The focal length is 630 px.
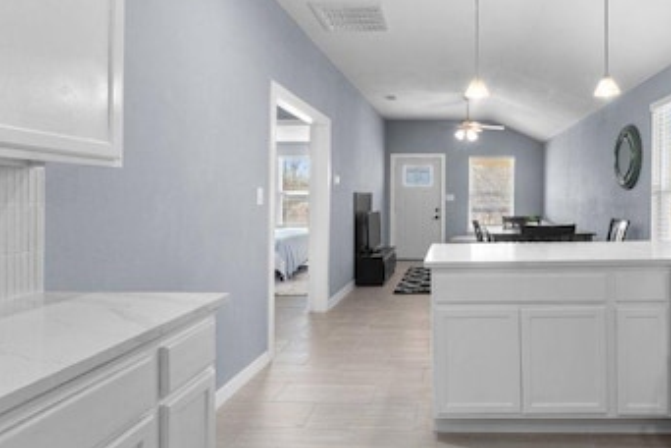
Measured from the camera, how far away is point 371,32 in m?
5.44

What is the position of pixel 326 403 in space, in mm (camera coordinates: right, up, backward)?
(-30, -998, -3588)

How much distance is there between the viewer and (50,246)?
2.28 metres

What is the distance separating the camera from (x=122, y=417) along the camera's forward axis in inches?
58.2

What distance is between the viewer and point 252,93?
4246 millimetres

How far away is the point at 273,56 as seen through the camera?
15.4 feet

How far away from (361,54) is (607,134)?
297 cm

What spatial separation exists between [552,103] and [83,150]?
22.7 feet

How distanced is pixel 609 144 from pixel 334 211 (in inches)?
126

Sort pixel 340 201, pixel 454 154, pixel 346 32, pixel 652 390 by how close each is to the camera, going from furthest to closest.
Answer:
pixel 454 154 > pixel 340 201 > pixel 346 32 > pixel 652 390

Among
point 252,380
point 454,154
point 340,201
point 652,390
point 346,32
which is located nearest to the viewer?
point 652,390

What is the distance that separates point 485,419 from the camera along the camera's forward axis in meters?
3.03

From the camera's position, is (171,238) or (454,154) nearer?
(171,238)

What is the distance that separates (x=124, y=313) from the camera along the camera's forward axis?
1.79 m

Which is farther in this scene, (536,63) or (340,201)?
(340,201)

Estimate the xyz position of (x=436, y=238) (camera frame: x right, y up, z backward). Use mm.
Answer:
(1847, -260, -11170)

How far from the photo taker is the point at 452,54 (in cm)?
607

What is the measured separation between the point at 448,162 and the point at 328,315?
18.7 feet

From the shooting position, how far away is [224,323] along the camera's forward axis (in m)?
3.75

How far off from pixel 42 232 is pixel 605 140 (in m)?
6.30

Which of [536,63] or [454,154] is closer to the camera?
[536,63]

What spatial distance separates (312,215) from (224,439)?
3.57 m

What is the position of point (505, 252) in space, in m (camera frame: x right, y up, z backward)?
(0.93, -0.15, -3.32)
